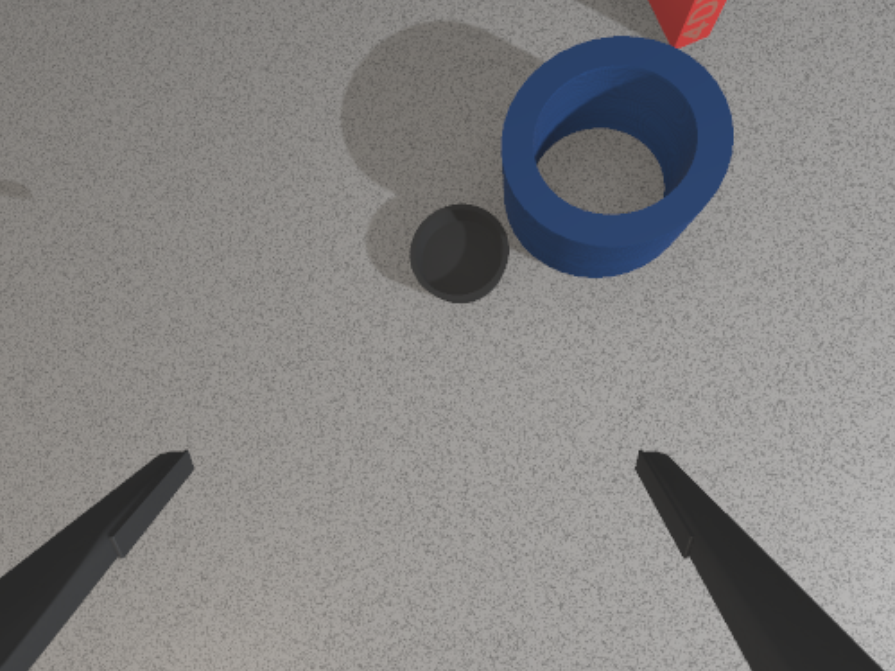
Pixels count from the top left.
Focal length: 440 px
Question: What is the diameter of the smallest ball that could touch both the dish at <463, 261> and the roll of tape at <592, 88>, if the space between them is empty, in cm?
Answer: roughly 0.6 cm

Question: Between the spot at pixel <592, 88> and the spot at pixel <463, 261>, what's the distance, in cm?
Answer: roughly 11.0 cm

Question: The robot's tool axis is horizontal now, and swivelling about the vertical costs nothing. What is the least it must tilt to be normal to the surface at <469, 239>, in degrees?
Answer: roughly 90 deg

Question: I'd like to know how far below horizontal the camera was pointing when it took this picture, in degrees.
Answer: roughly 76 deg

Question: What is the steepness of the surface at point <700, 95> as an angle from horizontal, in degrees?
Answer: roughly 0 deg

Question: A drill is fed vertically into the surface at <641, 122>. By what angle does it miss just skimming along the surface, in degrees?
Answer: roughly 0 deg

